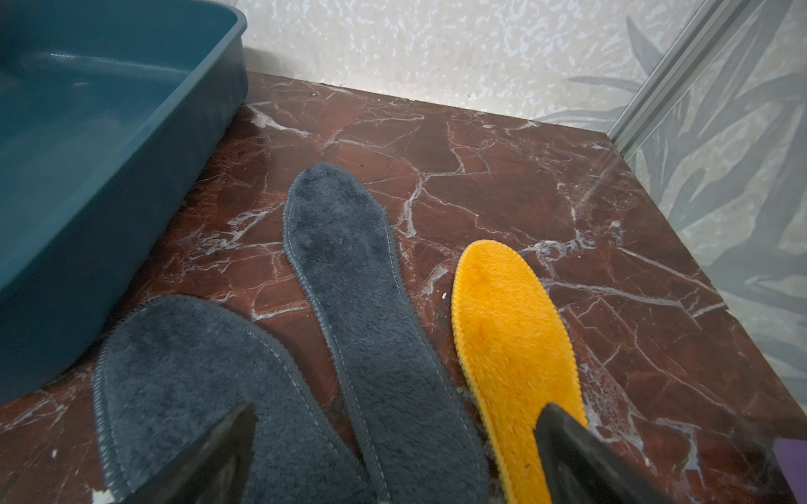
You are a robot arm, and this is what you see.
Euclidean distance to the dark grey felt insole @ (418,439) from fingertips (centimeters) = 6.8
